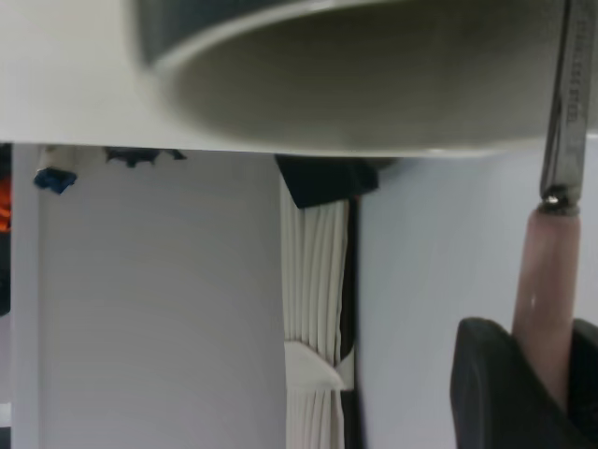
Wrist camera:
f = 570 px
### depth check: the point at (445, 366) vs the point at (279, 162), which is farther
Measured from the camera, the farther of the point at (445, 366) and the point at (279, 162) is the point at (279, 162).

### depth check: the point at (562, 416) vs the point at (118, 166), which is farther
Measured from the camera, the farther of the point at (562, 416) and the point at (118, 166) is the point at (118, 166).

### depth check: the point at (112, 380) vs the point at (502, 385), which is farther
Measured from the camera, the farther of the point at (112, 380) and the point at (502, 385) is the point at (112, 380).

